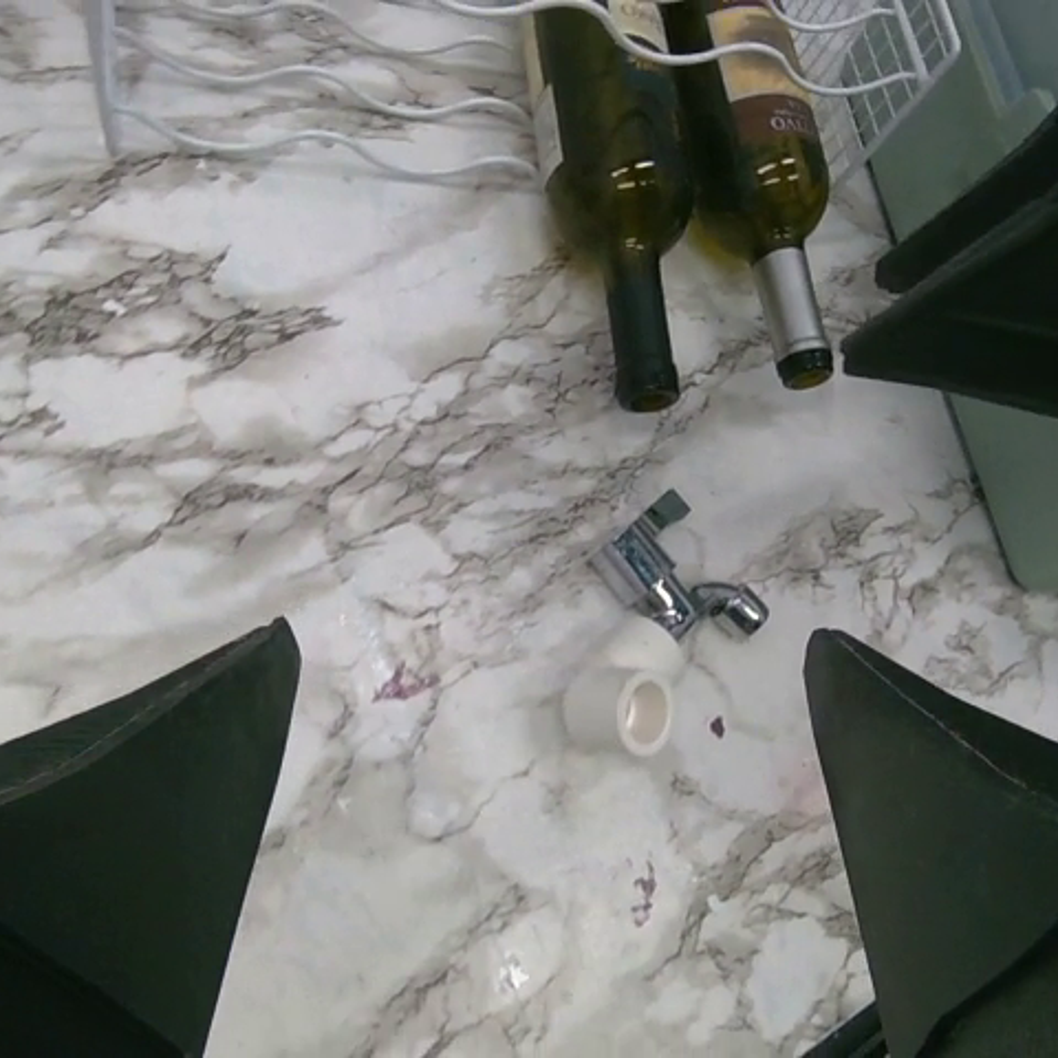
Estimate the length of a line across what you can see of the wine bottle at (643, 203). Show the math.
Real span ≈ 6.7 cm
Opposite edges: (557, 218), (692, 196)
Span in pixels = √((692 − 557)² + (218 − 196)²) = 137 px
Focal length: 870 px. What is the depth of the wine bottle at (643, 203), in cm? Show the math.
Depth = focal length × real span / span in pixels = 870 × 6.7 / 137 = 42.5 cm
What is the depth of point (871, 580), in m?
0.472
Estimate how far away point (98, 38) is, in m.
0.394
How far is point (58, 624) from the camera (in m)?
0.312
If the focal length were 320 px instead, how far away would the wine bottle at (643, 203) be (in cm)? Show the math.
Depth = focal length × real span / span in pixels = 320 × 6.7 / 137 = 15.6 cm
